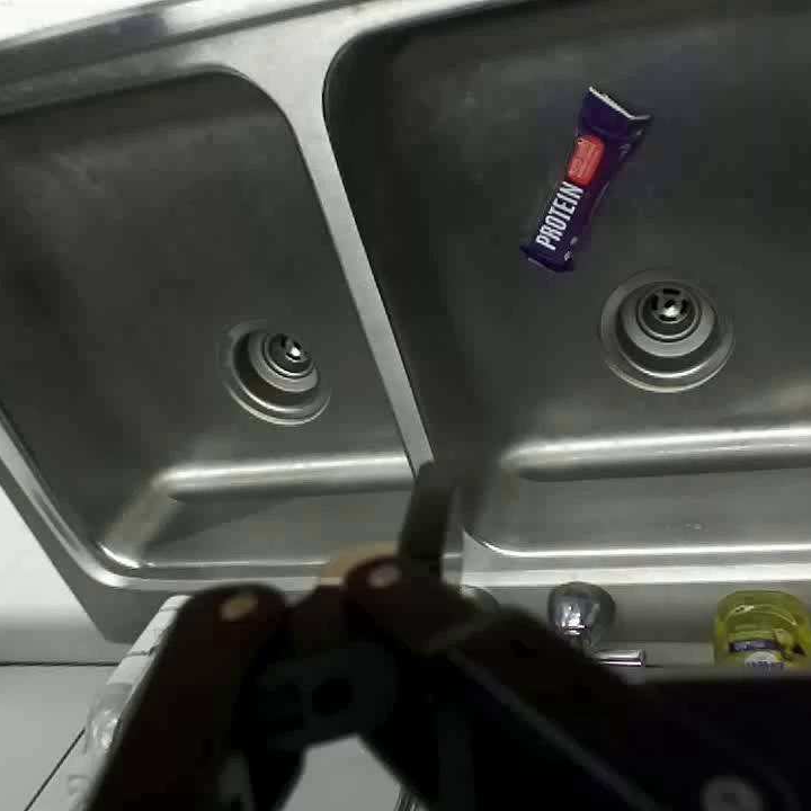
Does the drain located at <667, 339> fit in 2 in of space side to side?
no
